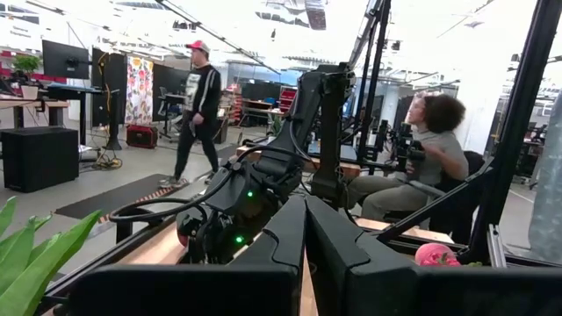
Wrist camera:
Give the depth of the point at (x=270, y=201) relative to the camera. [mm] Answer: 420 mm
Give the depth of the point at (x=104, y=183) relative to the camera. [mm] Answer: 3071 mm
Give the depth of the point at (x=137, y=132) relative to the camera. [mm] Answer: 4719 mm
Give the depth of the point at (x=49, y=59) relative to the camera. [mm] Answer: 3324 mm
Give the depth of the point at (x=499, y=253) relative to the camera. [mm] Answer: 599 mm
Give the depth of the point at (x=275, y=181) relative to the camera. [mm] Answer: 427 mm
